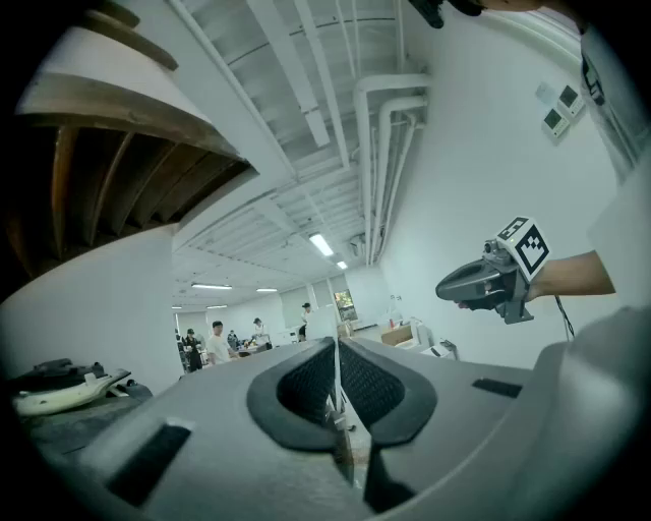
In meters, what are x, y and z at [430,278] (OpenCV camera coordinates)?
(1.346, 0.231, 1.859)

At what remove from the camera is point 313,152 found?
44.93 inches

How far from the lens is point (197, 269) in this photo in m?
2.872

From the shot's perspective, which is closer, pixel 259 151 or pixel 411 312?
pixel 259 151

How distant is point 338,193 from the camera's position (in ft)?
6.833

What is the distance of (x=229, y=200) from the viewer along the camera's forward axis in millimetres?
1292

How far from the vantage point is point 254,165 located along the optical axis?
3.407 ft

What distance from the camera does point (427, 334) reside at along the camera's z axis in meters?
2.303

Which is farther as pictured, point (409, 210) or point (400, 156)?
point (409, 210)

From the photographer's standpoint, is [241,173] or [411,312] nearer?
[241,173]

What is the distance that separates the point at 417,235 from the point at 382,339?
2.044m

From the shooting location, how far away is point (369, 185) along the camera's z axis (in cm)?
154.0

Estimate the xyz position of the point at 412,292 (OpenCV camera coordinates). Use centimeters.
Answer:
(158.8, 61.2, 276.5)

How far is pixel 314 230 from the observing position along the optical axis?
8.245 feet

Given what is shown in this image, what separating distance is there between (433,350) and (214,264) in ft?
12.709

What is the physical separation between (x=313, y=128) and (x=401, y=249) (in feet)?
8.273

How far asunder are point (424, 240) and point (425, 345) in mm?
1744
